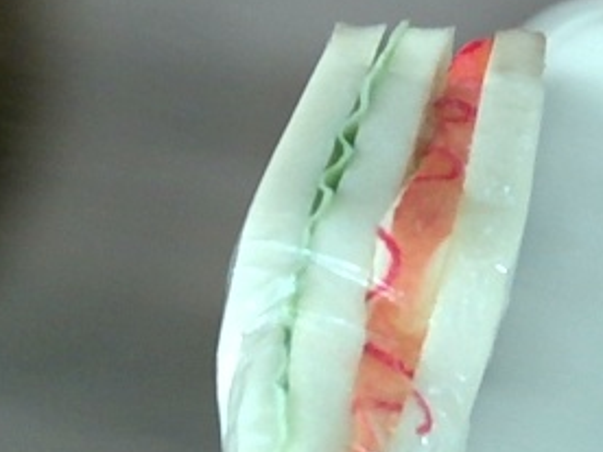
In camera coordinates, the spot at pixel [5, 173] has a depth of 29.4 centimetres.
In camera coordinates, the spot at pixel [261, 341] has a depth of 13.7 centimetres.
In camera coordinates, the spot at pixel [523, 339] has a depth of 28.8 centimetres.
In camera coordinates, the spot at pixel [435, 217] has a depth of 14.7 centimetres.
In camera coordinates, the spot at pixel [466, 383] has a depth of 13.4 centimetres.
